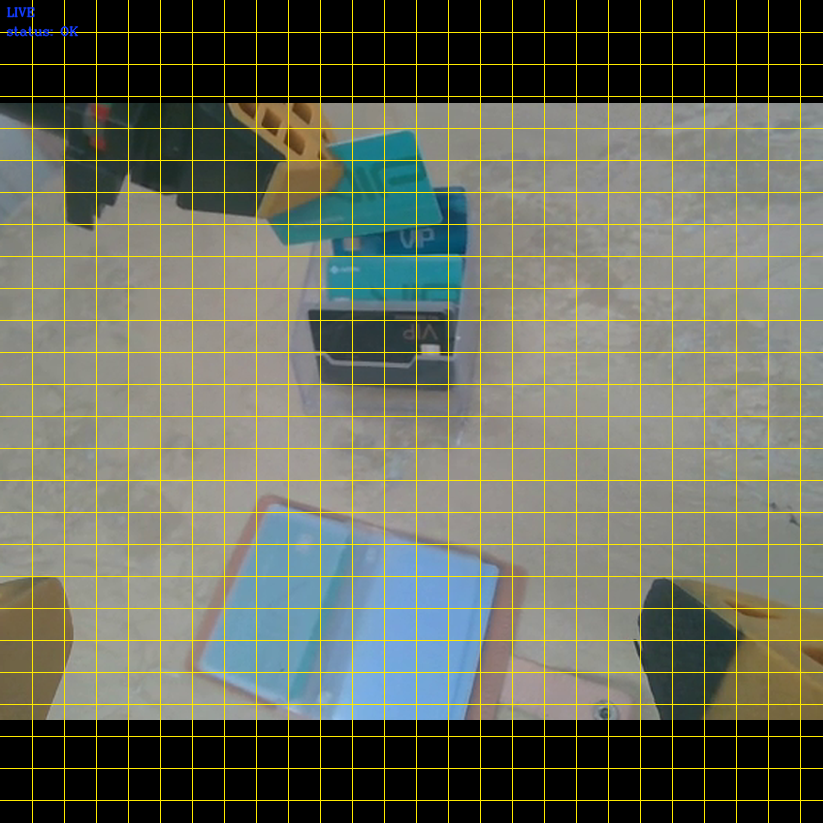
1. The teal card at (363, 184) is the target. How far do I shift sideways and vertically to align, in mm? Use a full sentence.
Centering the claw on the teal card at (363, 184) means moving it 2 mm right and 41 mm up.
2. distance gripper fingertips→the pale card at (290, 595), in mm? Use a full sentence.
The gap between the jaw tips and the pale card at (290, 595) is about 233 mm.
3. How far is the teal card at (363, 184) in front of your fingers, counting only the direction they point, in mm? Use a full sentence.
Moving straight along its axis, the tool tip reaches the level of the teal card at (363, 184) after 205 mm.
